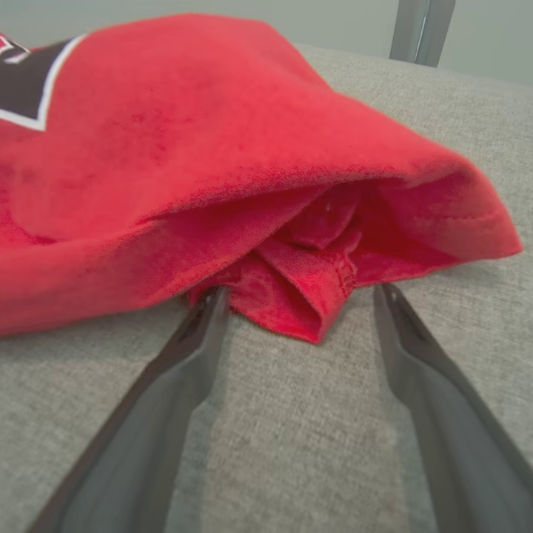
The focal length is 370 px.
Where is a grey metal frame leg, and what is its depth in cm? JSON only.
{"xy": [417, 50], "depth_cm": 51.8}
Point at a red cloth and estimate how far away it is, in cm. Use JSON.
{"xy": [137, 165], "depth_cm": 9.2}
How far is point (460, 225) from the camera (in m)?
0.102
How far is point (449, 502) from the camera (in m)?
0.062
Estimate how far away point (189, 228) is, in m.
0.085
